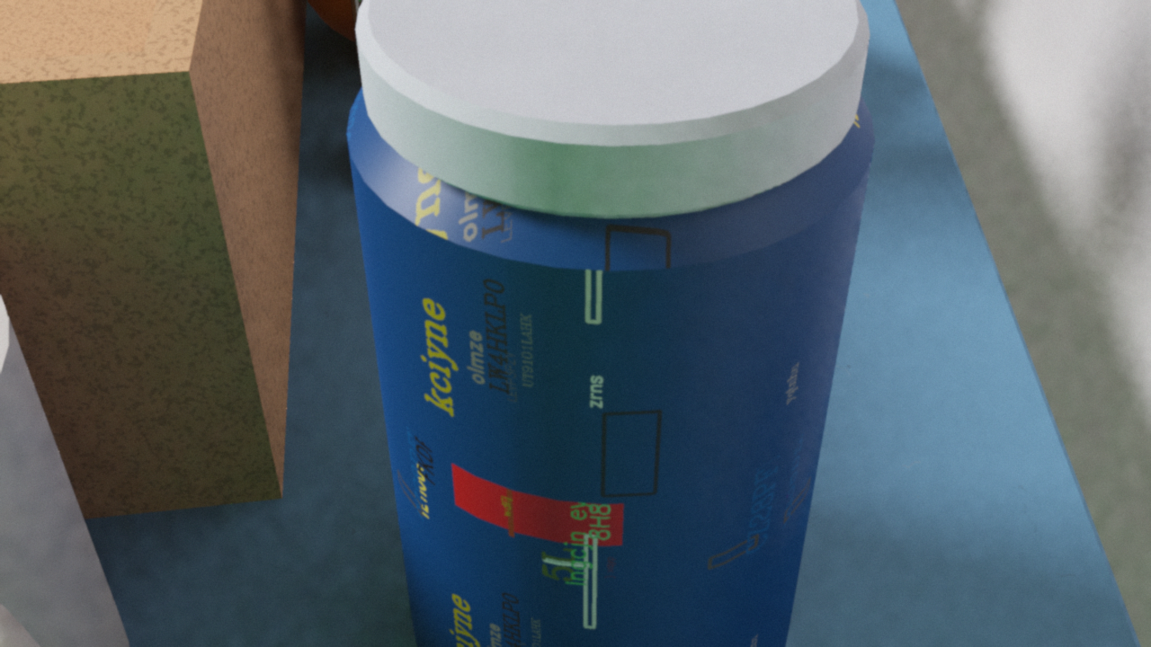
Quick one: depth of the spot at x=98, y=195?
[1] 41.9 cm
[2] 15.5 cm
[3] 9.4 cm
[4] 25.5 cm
[4]

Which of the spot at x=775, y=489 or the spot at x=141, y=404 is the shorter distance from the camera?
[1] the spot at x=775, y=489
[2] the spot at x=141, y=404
[1]

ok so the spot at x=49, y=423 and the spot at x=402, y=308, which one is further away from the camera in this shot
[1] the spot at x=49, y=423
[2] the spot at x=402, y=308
[1]

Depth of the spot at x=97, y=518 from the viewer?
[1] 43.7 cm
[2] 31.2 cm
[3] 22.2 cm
[2]

